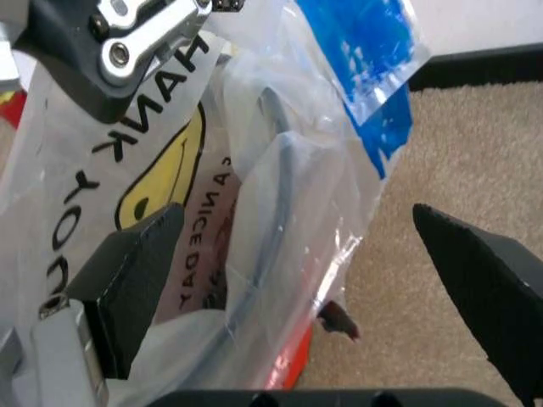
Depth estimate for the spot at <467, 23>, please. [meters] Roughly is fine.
~0.39 metres
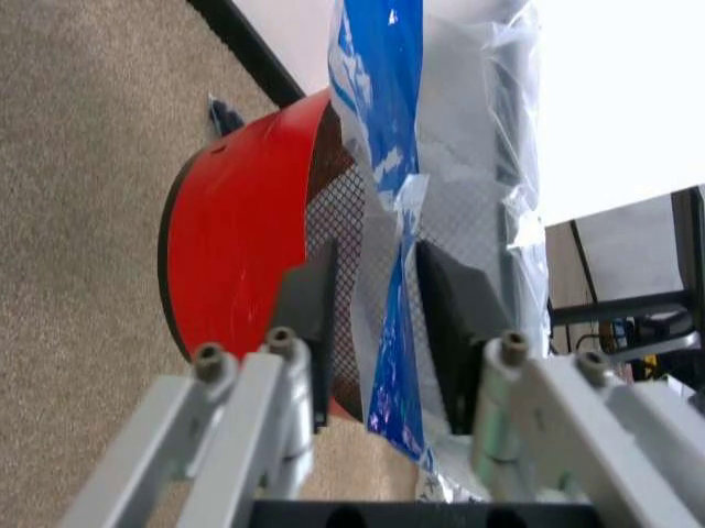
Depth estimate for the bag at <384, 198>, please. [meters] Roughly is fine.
~0.13 metres
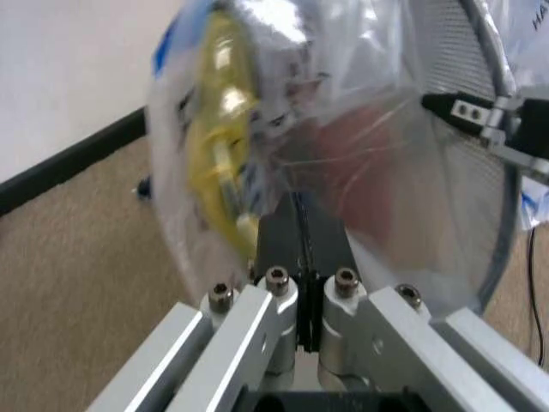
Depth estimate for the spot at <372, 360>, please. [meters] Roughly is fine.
~0.08 metres
